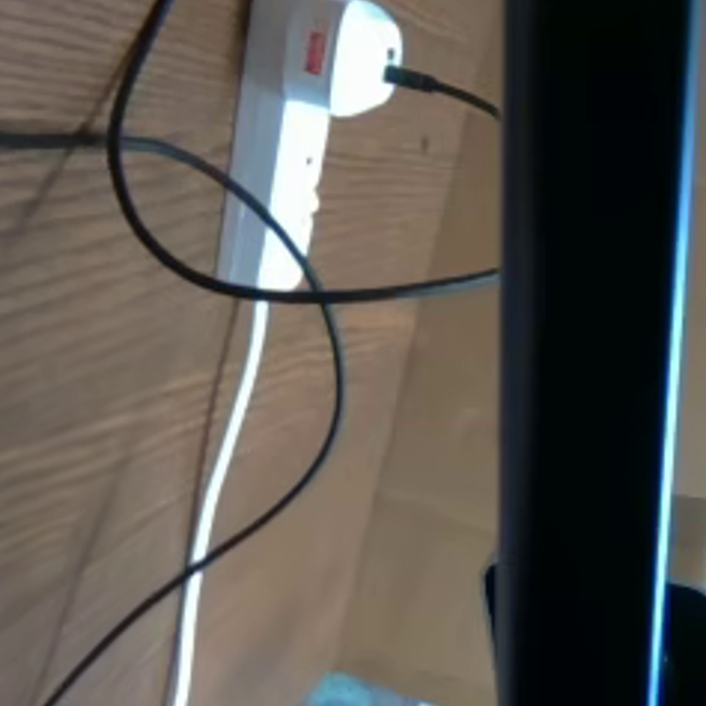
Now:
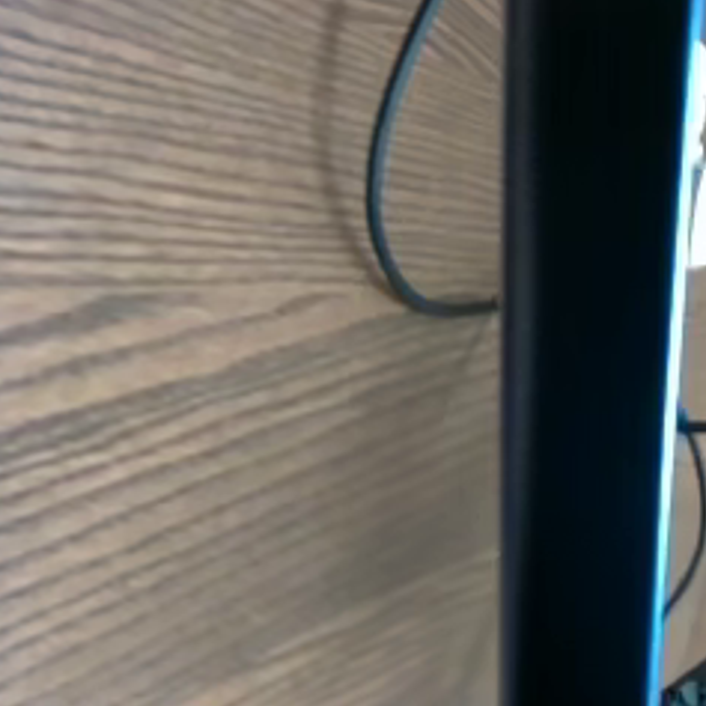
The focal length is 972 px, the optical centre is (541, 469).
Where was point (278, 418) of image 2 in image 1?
out of view
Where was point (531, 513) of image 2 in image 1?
on the gripper
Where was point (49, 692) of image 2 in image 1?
out of view
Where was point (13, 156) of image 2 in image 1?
out of view
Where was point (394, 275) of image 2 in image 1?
out of view
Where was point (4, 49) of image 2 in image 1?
out of view
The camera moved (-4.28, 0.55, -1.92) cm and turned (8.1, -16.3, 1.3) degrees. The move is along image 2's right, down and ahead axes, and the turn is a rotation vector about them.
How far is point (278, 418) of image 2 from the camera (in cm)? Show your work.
In image 1: out of view, so can't triangulate
Estimated depth ~ 29.5 cm
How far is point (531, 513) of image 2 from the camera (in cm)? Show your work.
In image 1: it moves with the camera, so can't triangulate
Estimated depth ~ 5.5 cm
